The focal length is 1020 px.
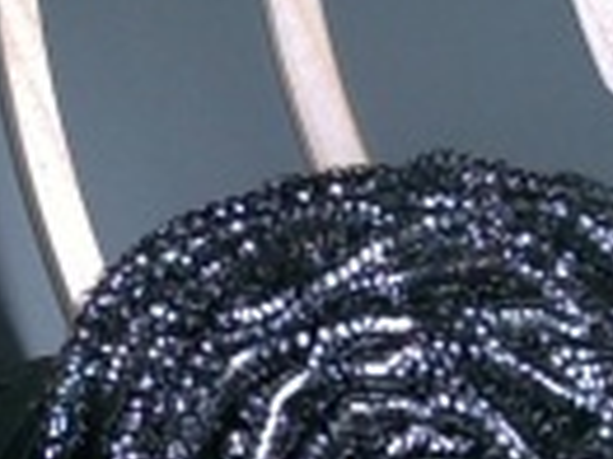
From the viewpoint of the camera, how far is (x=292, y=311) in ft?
0.208

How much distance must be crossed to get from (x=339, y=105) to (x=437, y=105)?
0.044ft

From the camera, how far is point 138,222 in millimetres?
146

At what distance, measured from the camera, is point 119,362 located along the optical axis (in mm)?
67

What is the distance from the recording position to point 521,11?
0.469 ft

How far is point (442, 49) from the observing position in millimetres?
144

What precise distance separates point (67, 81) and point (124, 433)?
9.3 centimetres

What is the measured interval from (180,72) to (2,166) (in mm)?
30

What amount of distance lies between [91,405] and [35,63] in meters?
0.095

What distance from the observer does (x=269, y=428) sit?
0.062m

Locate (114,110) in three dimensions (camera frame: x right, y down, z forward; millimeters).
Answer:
(-28, -17, 148)

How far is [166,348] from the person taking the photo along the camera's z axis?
6.6 centimetres

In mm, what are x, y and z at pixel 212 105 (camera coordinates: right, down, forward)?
(-13, -17, 147)

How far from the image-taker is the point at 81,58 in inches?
5.89

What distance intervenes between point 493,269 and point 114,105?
0.096m

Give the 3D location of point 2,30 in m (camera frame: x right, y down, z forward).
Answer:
(-0.045, -0.029, 0.153)

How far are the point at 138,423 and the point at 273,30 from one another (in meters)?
0.091

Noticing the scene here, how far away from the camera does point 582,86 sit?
141 mm
